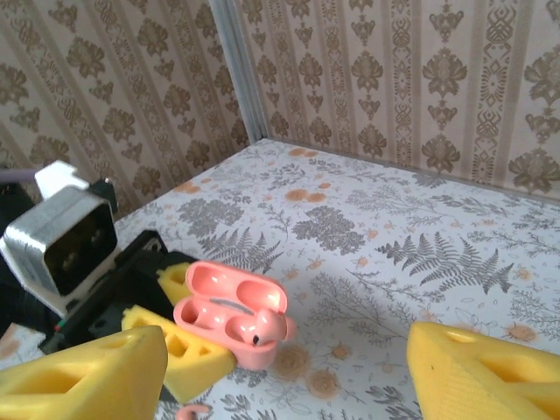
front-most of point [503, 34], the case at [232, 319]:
the case at [232, 319]
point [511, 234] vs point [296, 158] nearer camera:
point [511, 234]
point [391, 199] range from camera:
55.0cm
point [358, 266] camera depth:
44.7cm
